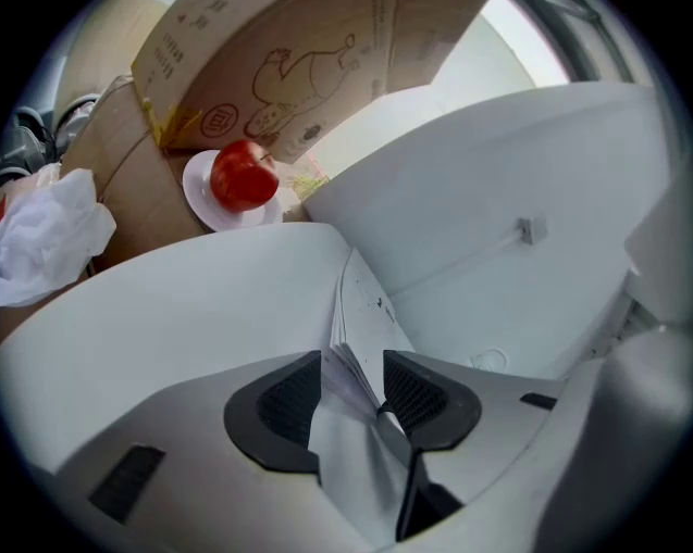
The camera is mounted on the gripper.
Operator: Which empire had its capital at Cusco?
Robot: The Inca Empire
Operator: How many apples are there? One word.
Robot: One
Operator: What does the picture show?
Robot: A gripper's view of white panels, with cardboard boxes and a red apple on a white plate beyond them.
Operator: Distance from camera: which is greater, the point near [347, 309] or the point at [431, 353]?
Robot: the point at [431, 353]
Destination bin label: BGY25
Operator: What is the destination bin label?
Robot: The destination bin label is BGY25.
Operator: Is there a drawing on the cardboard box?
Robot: Yes, there is.
